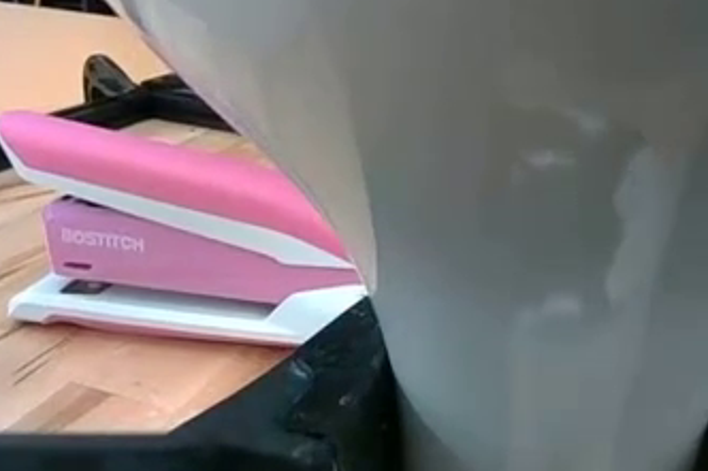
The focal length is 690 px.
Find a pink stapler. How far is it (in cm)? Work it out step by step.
Pixel: (197, 254)
Endpoints: (166, 333), (186, 149)
Size in the image = √((186 − 166)² + (333 − 149)²) = 185 px
Actual size ≈ 7.0 cm
Depth = focal length × actual size / size in the image = 690 × 7.0 / 185 = 26.1 cm
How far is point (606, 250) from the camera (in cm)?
6.1
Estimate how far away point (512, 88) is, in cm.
5.4
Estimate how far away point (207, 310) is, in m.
0.263
